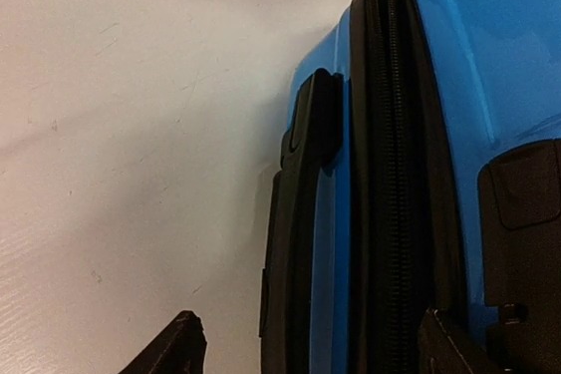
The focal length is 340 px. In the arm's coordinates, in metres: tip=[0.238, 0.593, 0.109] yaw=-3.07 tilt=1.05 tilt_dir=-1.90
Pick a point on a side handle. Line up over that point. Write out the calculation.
Side handle: pixel (304, 215)
Going straight down, the gripper lands at: (202, 319)
Gap right in the image: about 0.010 m
Gap up in the image: about 0.042 m
Image right, in the arm's axes = (cos(yaw), sin(yaw)) = (cos(-3.07), sin(-3.07)) = (-0.997, -0.072)
Image up, in the arm's axes = (-sin(yaw), cos(yaw)) = (0.072, -0.997)
Move = gap right * image right + gap up * image up = 0.010 * (-0.997, -0.072) + 0.042 * (0.072, -0.997) = (-0.007, -0.043) m
New position = tip + move = (0.238, 0.593) + (-0.007, -0.043) = (0.231, 0.550) m
Distance to move = sqrt((-0.007)^2 + (-0.043)^2) = 0.044 m
Lined up before the move (within 0.02 m)? 0.044 >= 0.02, so no
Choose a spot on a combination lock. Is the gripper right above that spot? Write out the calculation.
Combination lock: pixel (543, 245)
Going straight down, the gripper lands at: (202, 319)
Gap right in the image: about 0.039 m
Gap up in the image: about 0.016 m
Image right, in the arm's axes = (cos(yaw), sin(yaw)) = (cos(-3.07), sin(-3.07)) = (-0.997, -0.072)
Image up, in the arm's axes = (-sin(yaw), cos(yaw)) = (0.072, -0.997)
Move = gap right * image right + gap up * image up = 0.039 * (-0.997, -0.072) + 0.016 * (0.072, -0.997) = (-0.038, -0.019) m
New position = tip + move = (0.238, 0.593) + (-0.038, -0.019) = (0.200, 0.574) m
Distance to move = sqrt((-0.038)^2 + (-0.019)^2) = 0.042 m
Lined up (within 0.02 m)? 0.042 >= 0.02, so no
